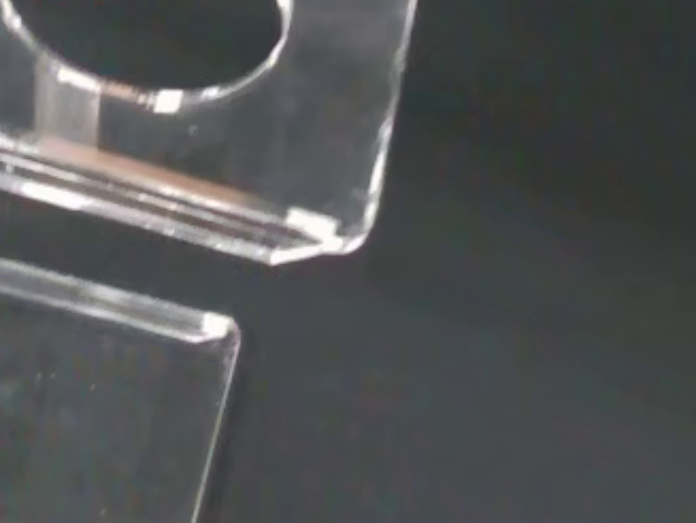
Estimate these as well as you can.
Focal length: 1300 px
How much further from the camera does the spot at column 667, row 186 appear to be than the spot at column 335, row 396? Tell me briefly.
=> It's 7.8 centimetres farther away.
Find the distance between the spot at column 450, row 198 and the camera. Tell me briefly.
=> Approximately 44.2 centimetres.
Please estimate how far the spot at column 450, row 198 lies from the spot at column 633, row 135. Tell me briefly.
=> I get 8.6 centimetres.
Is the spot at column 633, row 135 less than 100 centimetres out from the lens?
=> Yes
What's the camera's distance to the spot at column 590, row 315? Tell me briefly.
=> Approximately 43.4 centimetres.
